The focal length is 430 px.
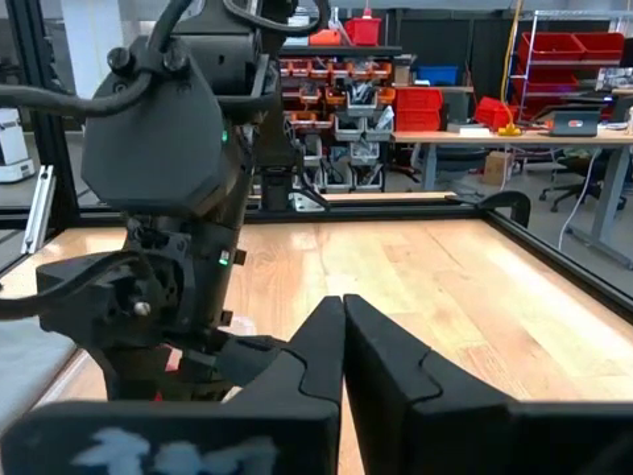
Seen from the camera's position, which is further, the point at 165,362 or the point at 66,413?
the point at 165,362

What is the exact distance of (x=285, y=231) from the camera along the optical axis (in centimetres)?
67.1

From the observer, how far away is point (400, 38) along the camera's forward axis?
11.311ft

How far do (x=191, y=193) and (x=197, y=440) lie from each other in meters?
0.158

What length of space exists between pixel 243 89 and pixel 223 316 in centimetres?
13.3

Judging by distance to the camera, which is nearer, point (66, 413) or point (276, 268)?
point (66, 413)

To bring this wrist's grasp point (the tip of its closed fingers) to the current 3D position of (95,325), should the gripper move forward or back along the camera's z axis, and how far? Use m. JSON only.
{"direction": "forward", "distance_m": 0.081}

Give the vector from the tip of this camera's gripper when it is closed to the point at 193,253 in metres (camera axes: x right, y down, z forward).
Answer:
(-0.072, -0.010, 0.118)

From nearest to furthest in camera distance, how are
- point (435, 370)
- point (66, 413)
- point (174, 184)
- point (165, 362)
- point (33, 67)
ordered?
point (66, 413), point (435, 370), point (174, 184), point (165, 362), point (33, 67)

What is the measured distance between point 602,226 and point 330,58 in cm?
178.4

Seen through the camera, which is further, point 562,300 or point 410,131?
point 410,131

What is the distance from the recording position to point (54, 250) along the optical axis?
597 mm

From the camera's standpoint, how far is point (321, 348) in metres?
0.074

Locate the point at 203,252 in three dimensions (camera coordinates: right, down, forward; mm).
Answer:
(-62, 8, 233)

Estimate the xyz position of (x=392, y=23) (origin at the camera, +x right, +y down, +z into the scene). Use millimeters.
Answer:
(595, -1690, 3411)

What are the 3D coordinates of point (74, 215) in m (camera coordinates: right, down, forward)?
(-0.391, -0.035, 0.678)

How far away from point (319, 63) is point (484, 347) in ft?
5.842

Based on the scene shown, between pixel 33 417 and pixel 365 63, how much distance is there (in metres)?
2.075

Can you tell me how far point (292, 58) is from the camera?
75.52 inches

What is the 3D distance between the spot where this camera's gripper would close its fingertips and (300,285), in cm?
39.8

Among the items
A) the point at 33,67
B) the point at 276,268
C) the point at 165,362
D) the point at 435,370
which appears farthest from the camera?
the point at 33,67

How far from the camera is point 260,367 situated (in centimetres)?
20.8

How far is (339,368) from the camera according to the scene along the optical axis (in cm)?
6.7

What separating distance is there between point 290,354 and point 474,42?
3927 mm

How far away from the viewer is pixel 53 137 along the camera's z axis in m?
0.628

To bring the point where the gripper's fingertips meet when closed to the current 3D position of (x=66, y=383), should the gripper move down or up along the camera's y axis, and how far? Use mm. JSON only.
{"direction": "down", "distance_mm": 100}

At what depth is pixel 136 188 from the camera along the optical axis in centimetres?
18.2
